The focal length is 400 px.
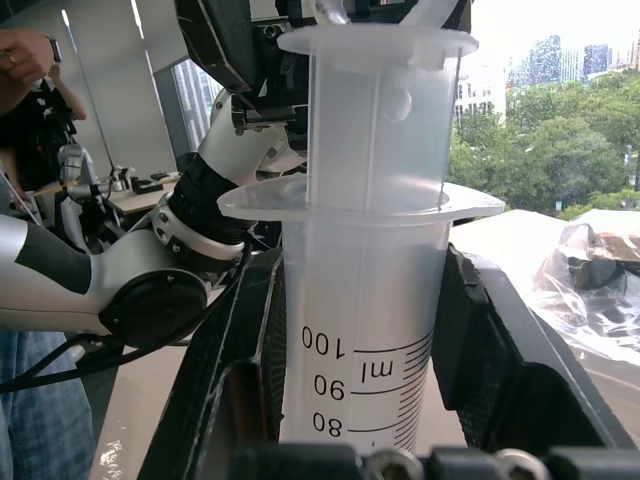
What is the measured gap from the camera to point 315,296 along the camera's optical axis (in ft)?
0.265

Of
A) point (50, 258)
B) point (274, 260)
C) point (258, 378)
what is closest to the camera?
point (258, 378)

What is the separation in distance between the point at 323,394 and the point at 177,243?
0.654 ft

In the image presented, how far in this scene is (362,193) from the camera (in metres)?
0.072

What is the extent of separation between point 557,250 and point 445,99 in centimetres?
50.2

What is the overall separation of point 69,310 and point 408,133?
0.903 feet

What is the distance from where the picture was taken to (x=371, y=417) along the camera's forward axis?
9.0 cm

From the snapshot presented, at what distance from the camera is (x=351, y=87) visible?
68 mm

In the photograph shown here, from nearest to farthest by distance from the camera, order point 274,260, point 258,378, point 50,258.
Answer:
point 258,378 → point 274,260 → point 50,258

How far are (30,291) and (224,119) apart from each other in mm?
167

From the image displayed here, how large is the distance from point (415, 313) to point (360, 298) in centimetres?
1.3

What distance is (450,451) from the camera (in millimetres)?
52

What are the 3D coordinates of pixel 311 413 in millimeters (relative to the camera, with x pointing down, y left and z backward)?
(41, 0, -92)

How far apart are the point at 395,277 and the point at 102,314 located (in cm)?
25.2

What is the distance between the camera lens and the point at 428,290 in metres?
0.082

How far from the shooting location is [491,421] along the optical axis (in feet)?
0.213

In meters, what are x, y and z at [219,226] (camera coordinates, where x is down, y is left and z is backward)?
(-0.009, 0.062, -0.263)

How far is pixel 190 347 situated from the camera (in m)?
0.065

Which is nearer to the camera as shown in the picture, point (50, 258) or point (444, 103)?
point (444, 103)

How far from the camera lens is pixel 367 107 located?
6.8 cm

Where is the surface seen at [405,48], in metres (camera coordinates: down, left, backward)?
(-0.032, -0.015, -0.066)

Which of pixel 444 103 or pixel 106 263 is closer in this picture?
pixel 444 103

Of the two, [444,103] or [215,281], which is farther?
[215,281]
